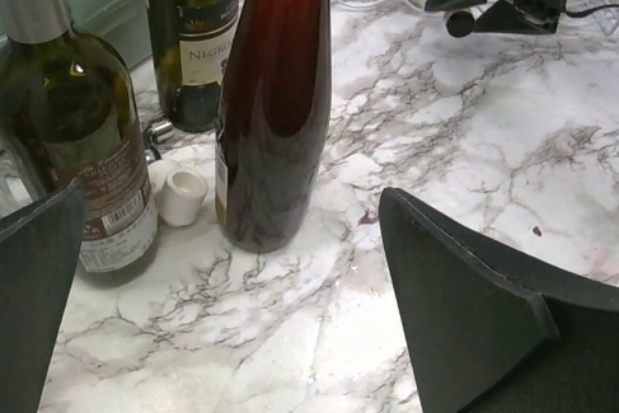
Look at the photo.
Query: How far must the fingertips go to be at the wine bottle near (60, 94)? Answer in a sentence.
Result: The distance separating the wine bottle near (60, 94) from the fingertips is 13.0 cm.
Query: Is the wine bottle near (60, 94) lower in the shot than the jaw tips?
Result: No.
